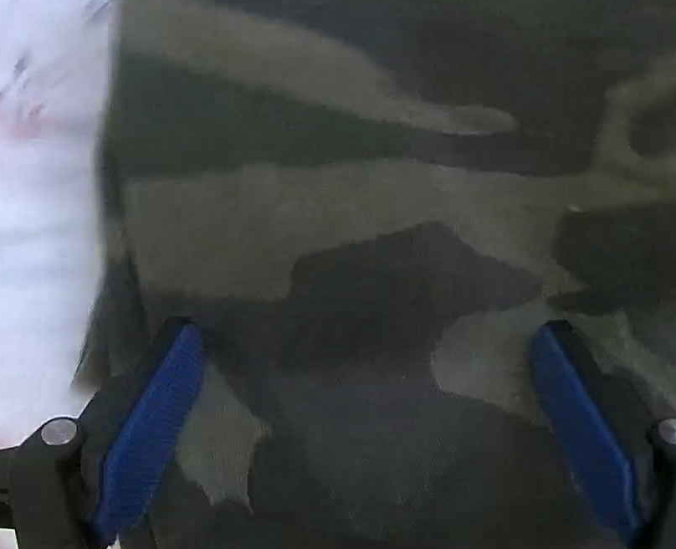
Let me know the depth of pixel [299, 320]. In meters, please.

0.124

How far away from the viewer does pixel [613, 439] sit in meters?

0.075

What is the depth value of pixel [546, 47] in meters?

0.119

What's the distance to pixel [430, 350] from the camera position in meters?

0.123

